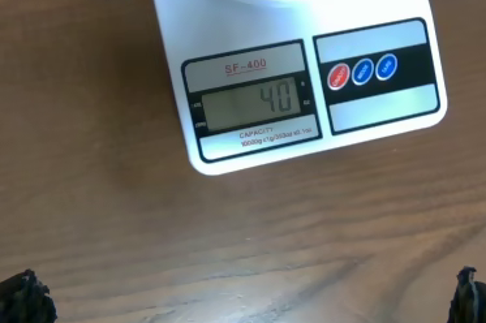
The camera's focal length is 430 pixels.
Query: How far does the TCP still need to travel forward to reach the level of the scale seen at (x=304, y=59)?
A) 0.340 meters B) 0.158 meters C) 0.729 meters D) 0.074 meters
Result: B)
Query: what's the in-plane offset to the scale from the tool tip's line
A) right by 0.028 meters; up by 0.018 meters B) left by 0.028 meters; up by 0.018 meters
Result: A)
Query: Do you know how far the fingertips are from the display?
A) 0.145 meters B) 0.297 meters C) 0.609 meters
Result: A)
